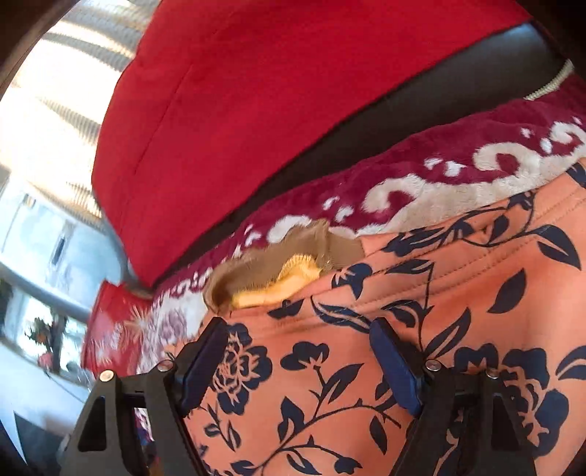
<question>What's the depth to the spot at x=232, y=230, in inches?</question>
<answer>It's 15.7 inches away.</answer>
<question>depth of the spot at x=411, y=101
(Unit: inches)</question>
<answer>Its depth is about 7.0 inches.</answer>
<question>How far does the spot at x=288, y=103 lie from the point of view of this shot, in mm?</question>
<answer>Its depth is about 231 millimetres.</answer>
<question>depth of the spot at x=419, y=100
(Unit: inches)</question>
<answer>Close to 6.8 inches.</answer>
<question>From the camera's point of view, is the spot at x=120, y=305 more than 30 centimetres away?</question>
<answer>yes</answer>
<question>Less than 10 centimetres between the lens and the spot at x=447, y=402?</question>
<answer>yes</answer>
